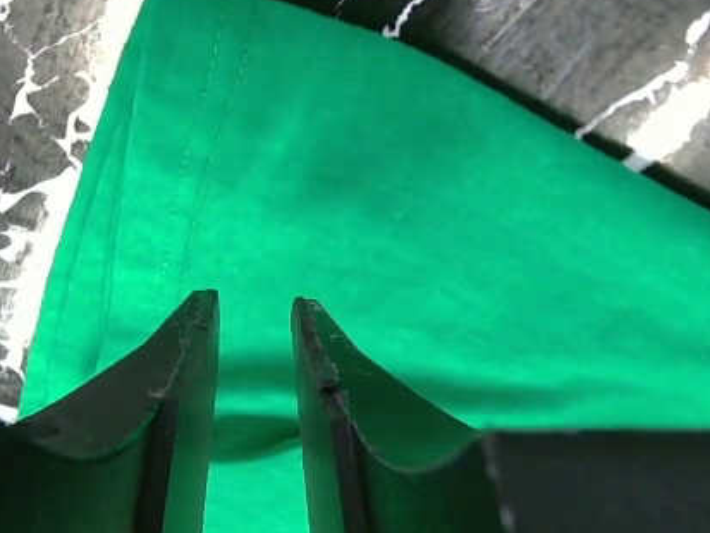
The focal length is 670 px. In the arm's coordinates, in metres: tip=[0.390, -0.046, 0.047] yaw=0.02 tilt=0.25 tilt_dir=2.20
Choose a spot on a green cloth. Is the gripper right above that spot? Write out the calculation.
Green cloth: at (282, 153)
Going straight down, the gripper lands at: (276, 223)
Offset right in the picture ≈ 0.001 m
Offset up in the picture ≈ 0.021 m
Picture right, in the arm's axes = (cos(yaw), sin(yaw)) = (cos(0.02), sin(0.02)) = (1.000, 0.020)
Picture up, in the arm's axes = (-sin(yaw), cos(yaw)) = (-0.020, 1.000)
Move = offset right × picture right + offset up × picture up = 0.001 × (1.000, 0.020) + 0.021 × (-0.020, 1.000) = (0.001, 0.021) m
Goal = tip + move = (0.390, -0.046) + (0.001, 0.021) = (0.391, -0.025) m
Length of the move = √(0.001² + 0.021²) = 0.021 m
Lined up (within 0.02 m)? 0.021 ≥ 0.02, so no
